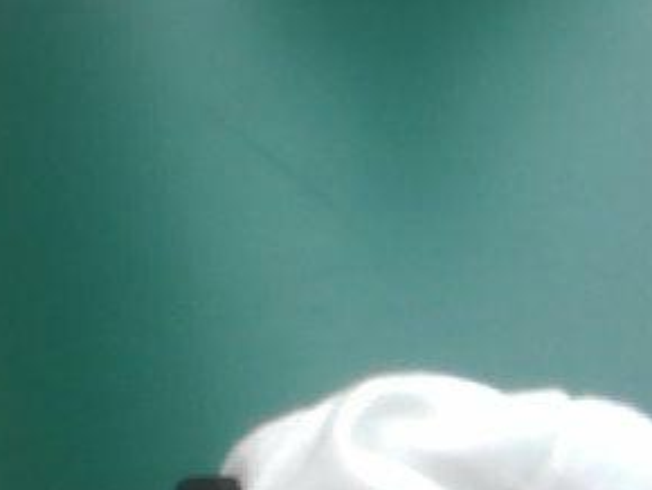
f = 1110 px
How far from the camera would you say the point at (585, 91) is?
About 57.7 cm.
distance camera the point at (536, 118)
About 56.6 cm.
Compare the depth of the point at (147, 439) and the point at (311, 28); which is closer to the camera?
The point at (147, 439).
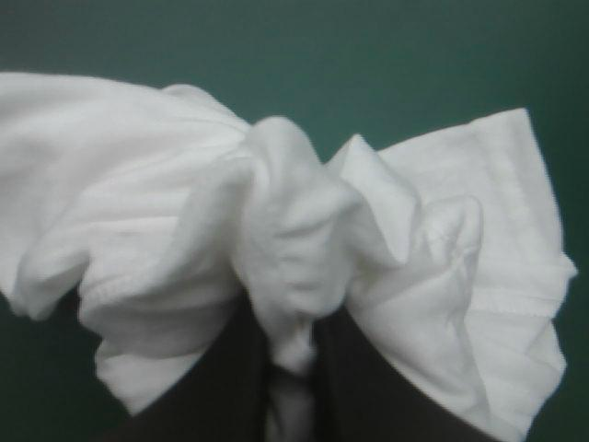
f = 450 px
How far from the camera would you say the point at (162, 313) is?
About 11.2 cm.
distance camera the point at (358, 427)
About 6.1 cm.
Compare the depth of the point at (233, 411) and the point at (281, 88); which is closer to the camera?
The point at (233, 411).
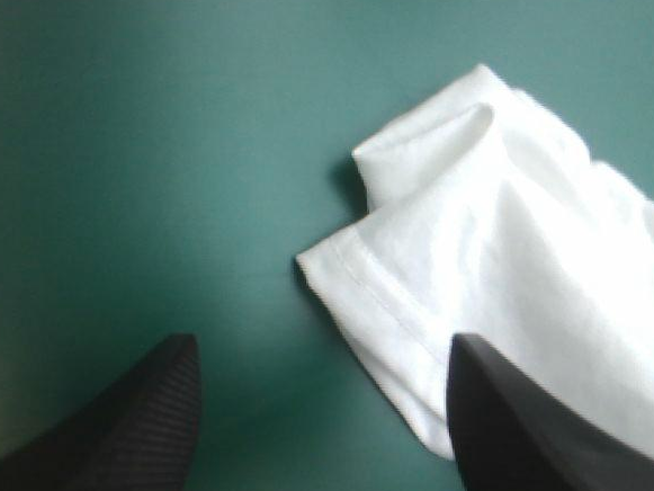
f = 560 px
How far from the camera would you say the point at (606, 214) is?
About 19.5 cm.
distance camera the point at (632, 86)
About 20.5 cm.
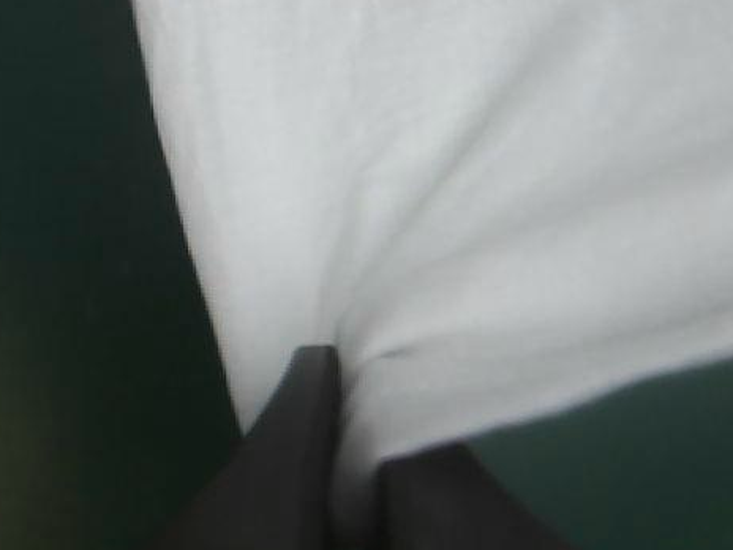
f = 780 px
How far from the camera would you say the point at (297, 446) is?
About 8.9 cm.
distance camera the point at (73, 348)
About 19.6 cm.
